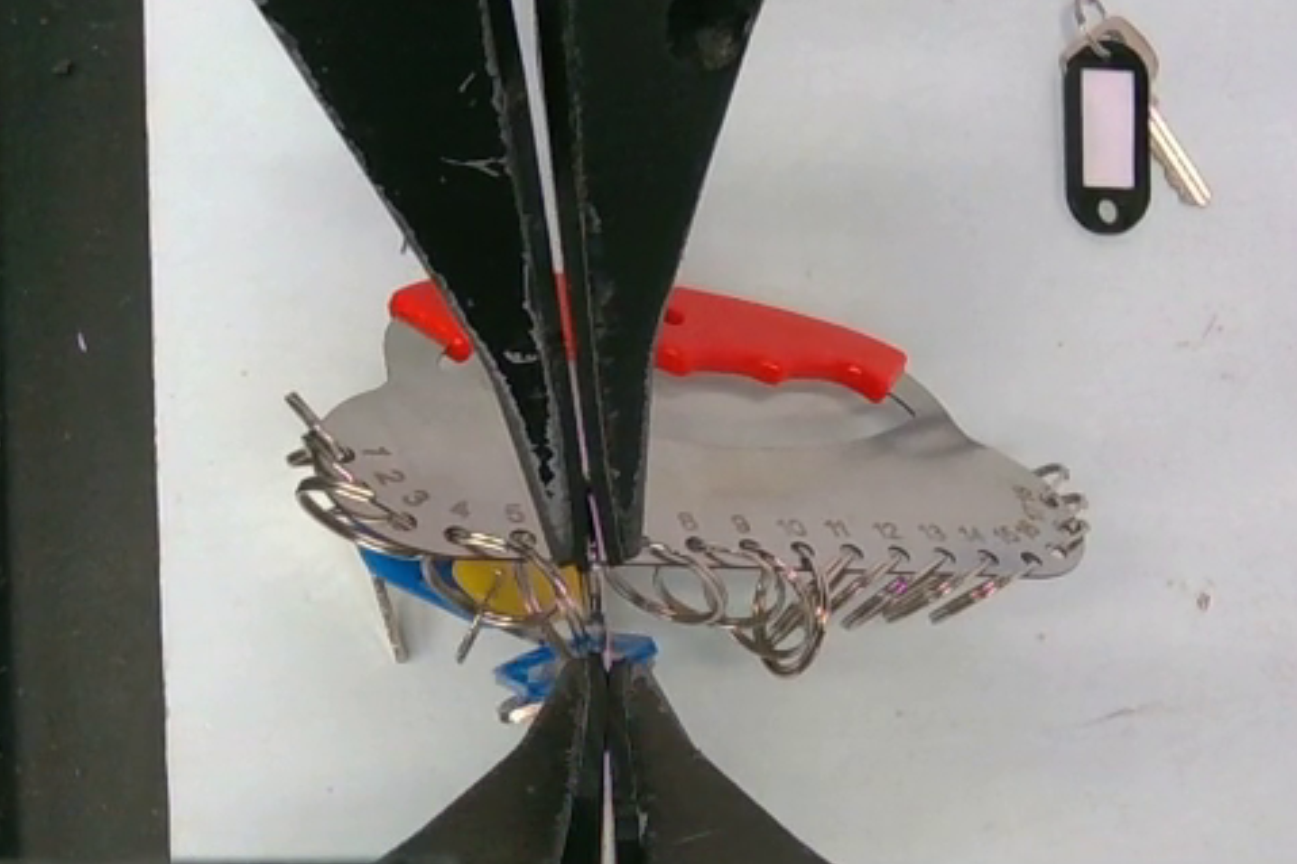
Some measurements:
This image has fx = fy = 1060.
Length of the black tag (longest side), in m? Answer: 0.049
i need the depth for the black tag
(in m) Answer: 0.264
